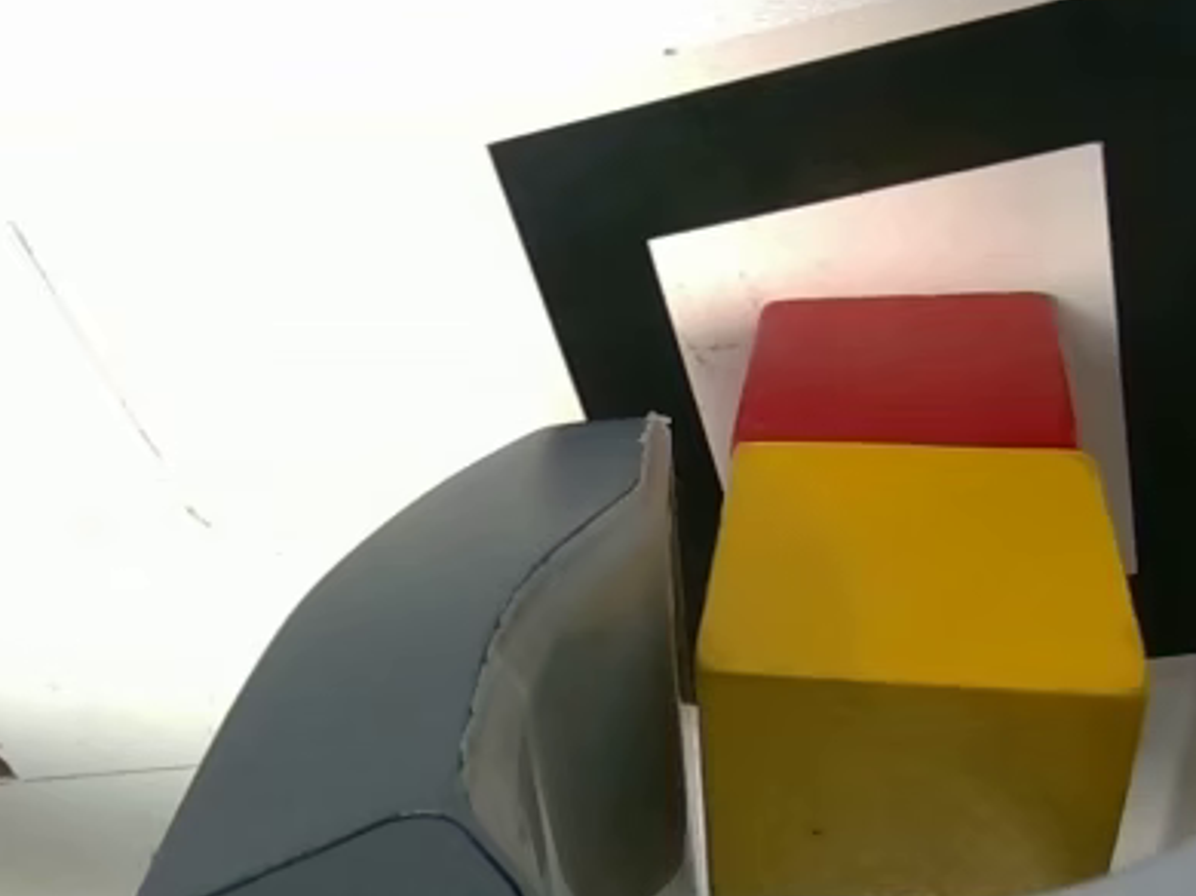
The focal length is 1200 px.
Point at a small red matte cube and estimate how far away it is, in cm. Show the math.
Position in the image: (893, 369)
Endpoints: (749, 371), (1062, 371)
Apparent size = 1062 - 749 = 313 px
Actual size ≈ 3.8 cm
Distance from the camera = focal length × actual size / apparent size = 1200 × 3.8 / 313 = 14.6 cm
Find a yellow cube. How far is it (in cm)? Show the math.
Position in the image: (832, 747)
Endpoints: (700, 670), (1141, 677)
Apparent size = √((1141 - 700)² + (677 - 670)²) = 441 px
Actual size ≈ 3.8 cm
Distance from the camera = focal length × actual size / apparent size = 1200 × 3.8 / 441 = 10.3 cm
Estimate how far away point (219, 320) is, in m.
0.189
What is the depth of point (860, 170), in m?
0.159
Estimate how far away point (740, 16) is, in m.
0.150
